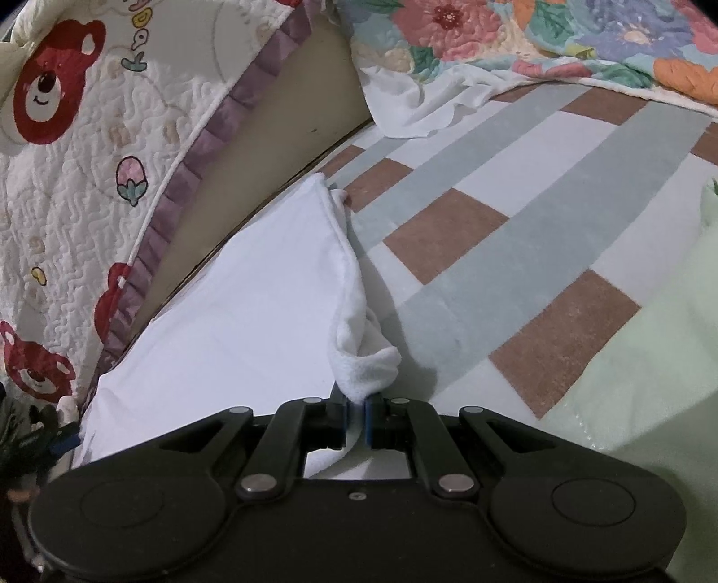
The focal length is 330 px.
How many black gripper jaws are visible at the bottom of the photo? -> There are two black gripper jaws.
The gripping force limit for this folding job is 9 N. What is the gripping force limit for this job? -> 9 N
What's the depth to the surface at x=624, y=200? In inches, please. -> 5.4 inches
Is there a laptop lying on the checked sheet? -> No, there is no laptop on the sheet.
Need depth of the surface at x=490, y=240 from the camera. In inches, please. -> 7.2 inches
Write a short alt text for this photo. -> A black gripper reaches toward a folded white cloth lying on a checked bed sheet.
